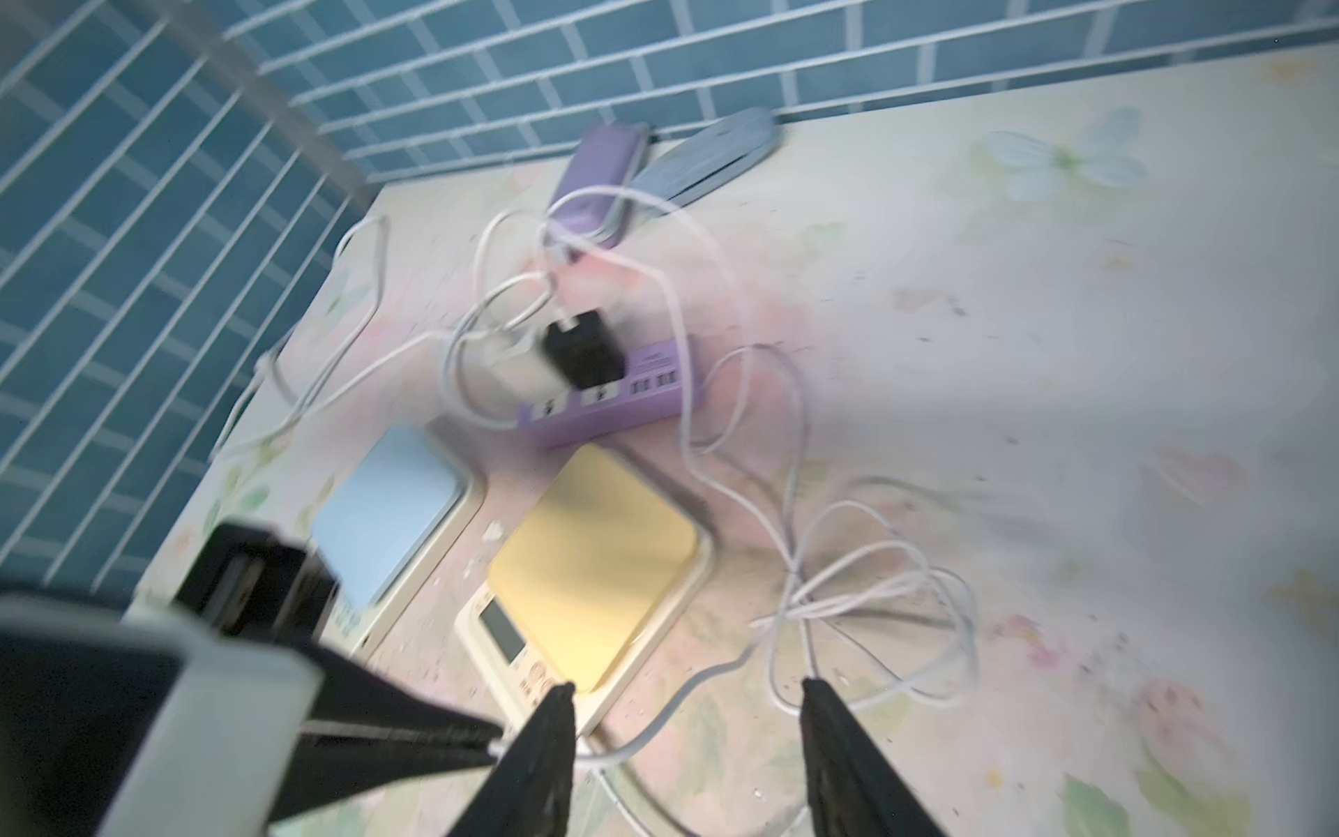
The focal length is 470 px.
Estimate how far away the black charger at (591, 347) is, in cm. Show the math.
True size: about 5.7 cm
Edge pixels: (555, 370), (614, 334)
Apparent size = sqrt((614 - 555)^2 + (370 - 334)^2) = 69 px
Distance = focal length * true size / apparent size = 470 * 5.7 / 69 = 38.8 cm
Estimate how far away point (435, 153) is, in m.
0.679
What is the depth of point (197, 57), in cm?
60.0
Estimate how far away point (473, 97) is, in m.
0.588
